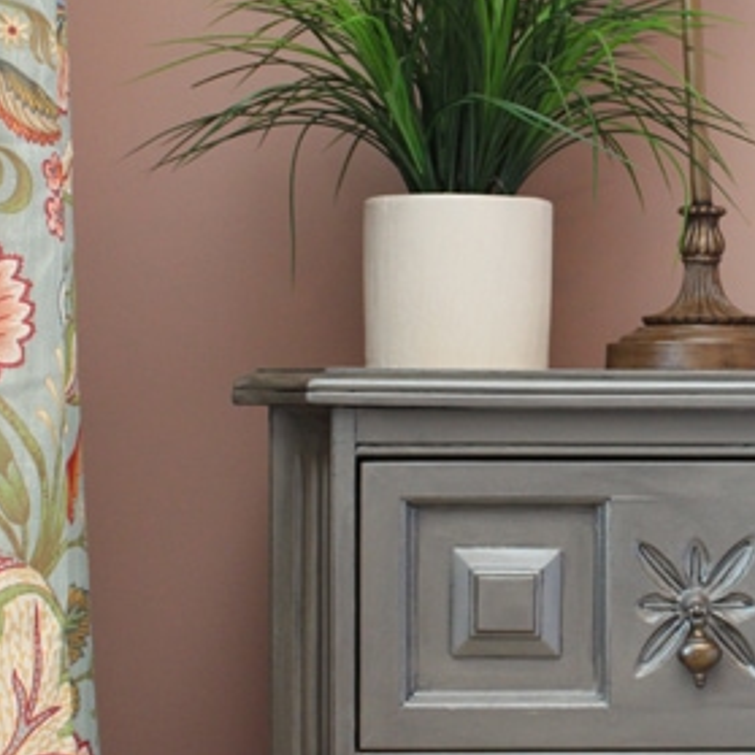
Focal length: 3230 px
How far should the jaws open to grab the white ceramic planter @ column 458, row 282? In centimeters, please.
Just about 12 cm.
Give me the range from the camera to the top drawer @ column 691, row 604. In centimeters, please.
About 206 cm from the camera.
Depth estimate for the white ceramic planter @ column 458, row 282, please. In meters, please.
Approximately 2.18 m.
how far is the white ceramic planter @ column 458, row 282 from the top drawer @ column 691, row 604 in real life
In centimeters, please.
Around 29 cm, point to point.
